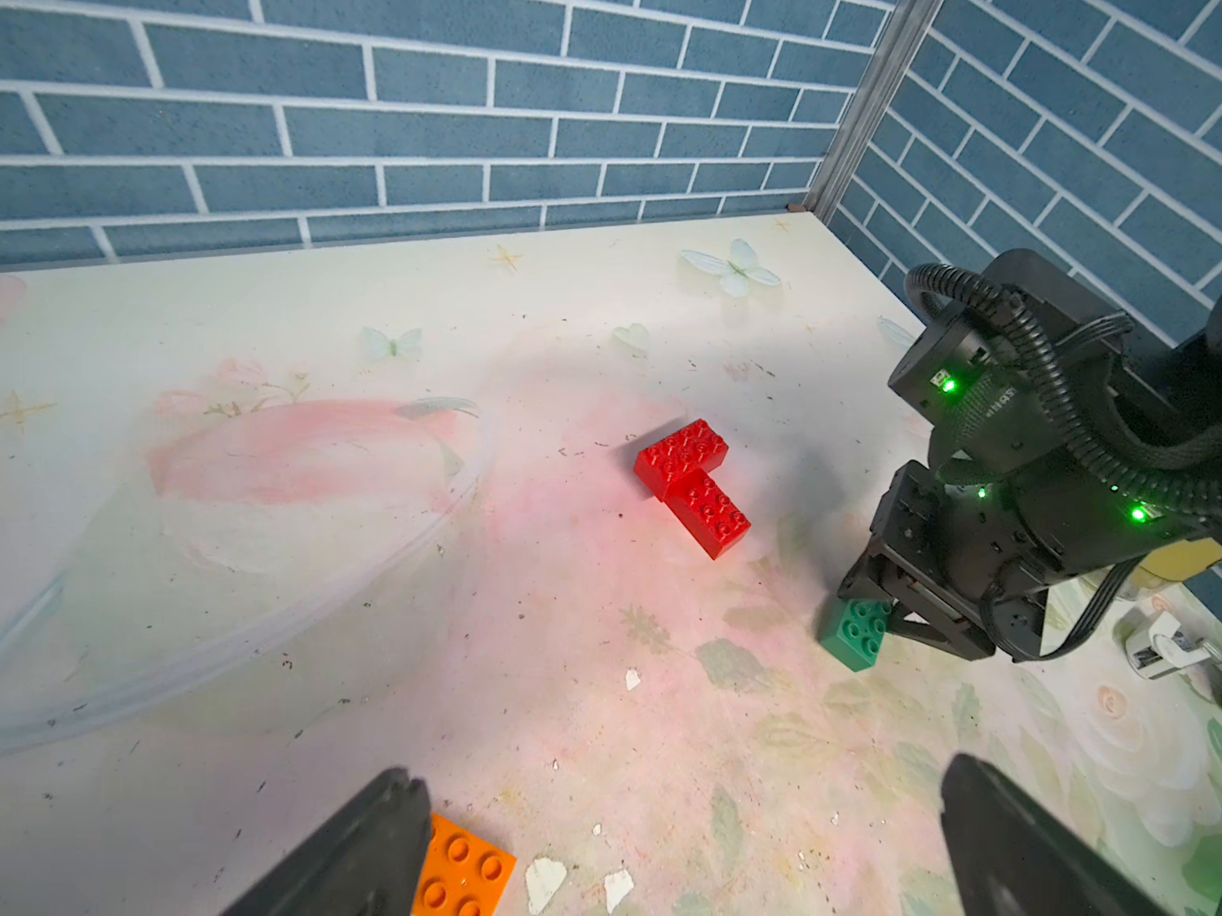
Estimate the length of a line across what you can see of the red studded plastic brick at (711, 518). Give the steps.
Physical size ≈ 5.4 cm
Edge pixels: (679, 481), (733, 543)
Size in the image = √((733 − 679)² + (543 − 481)²) = 82 px
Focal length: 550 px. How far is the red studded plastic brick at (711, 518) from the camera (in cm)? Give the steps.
Distance = focal length × physical size / size in the image = 550 × 5.4 / 82 = 36.2 cm
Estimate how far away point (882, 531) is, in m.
0.287
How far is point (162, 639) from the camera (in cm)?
26.3
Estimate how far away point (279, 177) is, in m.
0.411
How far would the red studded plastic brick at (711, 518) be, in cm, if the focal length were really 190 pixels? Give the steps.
Distance = focal length × physical size / size in the image = 190 × 5.4 / 82 = 12.5 cm
